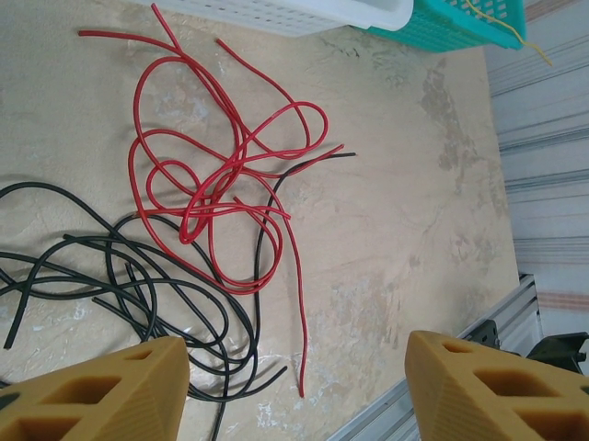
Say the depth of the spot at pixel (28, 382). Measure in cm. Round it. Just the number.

7

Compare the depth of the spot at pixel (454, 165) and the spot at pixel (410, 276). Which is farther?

spot at pixel (454, 165)

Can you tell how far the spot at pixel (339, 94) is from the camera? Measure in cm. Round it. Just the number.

38

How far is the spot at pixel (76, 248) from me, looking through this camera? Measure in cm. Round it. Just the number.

22

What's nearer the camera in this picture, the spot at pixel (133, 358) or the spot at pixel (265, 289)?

spot at pixel (133, 358)

